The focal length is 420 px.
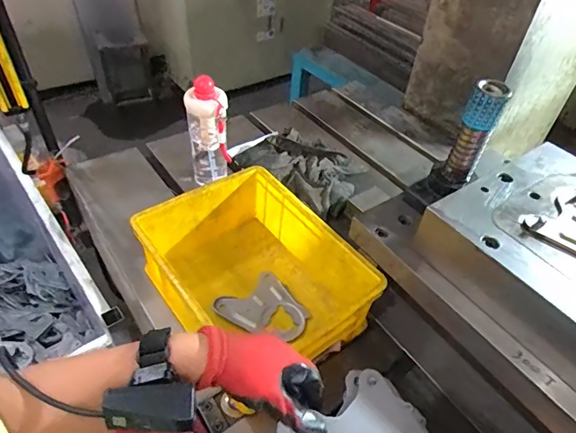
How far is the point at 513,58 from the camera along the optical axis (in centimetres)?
108.9

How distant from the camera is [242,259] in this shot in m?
0.834

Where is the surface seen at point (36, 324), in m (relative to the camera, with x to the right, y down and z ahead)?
(-1.253, 0.539, 2.109)

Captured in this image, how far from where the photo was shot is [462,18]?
1.159 metres

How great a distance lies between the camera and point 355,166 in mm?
1058

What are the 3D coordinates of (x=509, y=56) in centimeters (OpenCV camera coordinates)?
(57.7, -41.5, 110.1)

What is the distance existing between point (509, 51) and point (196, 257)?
3.113 feet

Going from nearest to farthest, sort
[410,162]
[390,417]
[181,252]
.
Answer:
[390,417] → [181,252] → [410,162]

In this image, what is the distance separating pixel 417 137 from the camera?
1.189 m

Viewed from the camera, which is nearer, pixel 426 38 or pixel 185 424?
pixel 185 424

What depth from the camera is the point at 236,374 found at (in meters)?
0.380

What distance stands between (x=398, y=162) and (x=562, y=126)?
179.1 cm

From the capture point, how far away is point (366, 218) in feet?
2.153

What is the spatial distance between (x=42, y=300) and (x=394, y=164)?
207.4 cm

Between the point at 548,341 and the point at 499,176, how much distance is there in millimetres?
257

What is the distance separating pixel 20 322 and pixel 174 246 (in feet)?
6.017

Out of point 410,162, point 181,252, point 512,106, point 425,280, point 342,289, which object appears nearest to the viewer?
point 425,280

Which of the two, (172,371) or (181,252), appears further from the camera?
(181,252)

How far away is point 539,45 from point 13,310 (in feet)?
8.621

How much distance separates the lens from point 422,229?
572mm

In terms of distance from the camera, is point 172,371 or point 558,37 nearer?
point 172,371

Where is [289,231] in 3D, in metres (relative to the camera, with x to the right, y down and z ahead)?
(0.003, 0.029, 0.819)

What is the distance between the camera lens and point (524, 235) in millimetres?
543
